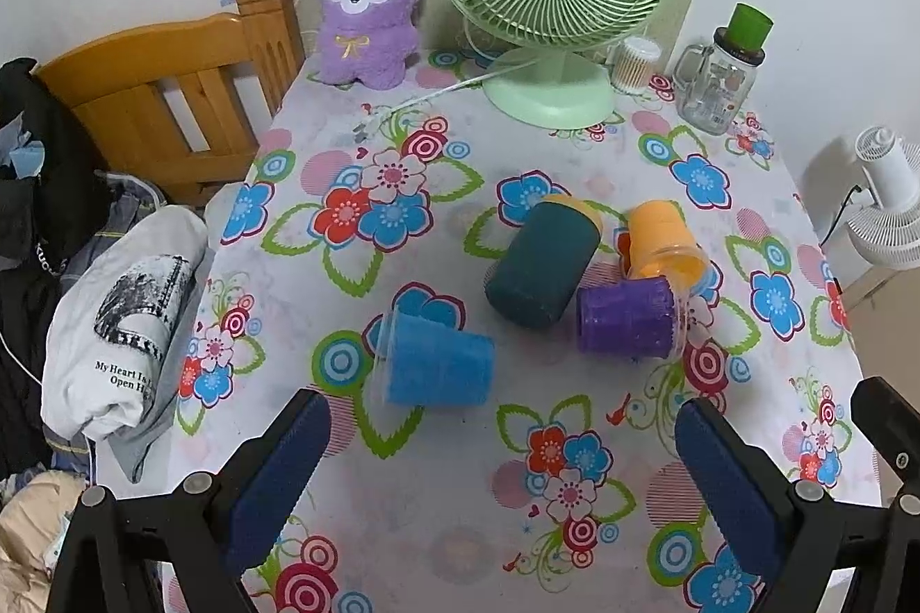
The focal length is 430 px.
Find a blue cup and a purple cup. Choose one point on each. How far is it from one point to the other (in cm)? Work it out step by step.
Blue cup: at (438, 368), depth ≈ 27.7 cm
Purple cup: at (627, 317), depth ≈ 30.8 cm
Difference in the image plane ≈ 14.0 cm
Depth difference = 30.8 − 27.7 = 3.1 cm
Total distance = √(difference in the image plane² + depth difference²) = √(14.0² + 3.1²) = 14.3 cm
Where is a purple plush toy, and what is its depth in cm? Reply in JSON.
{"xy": [367, 3], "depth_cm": 41.5}
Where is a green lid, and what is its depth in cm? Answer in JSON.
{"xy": [749, 28], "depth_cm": 39.0}
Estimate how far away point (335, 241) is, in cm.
38.7
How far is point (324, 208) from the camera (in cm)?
40.5
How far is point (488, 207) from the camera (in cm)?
42.2
